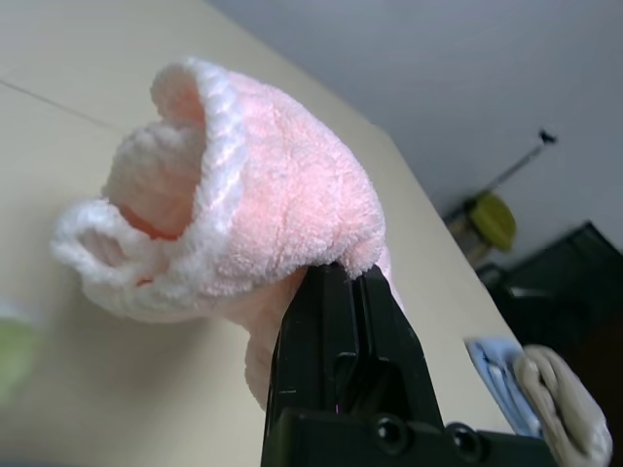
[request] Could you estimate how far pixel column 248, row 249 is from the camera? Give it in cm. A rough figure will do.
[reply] 9 centimetres.
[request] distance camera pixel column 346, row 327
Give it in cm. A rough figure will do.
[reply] 9 centimetres.
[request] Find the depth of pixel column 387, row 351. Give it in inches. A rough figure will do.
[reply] 3 inches.
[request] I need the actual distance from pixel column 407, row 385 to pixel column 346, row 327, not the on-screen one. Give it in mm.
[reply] 18 millimetres.
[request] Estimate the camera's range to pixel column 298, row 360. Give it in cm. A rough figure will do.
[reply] 8 centimetres.
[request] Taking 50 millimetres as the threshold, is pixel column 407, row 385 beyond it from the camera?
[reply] Yep.
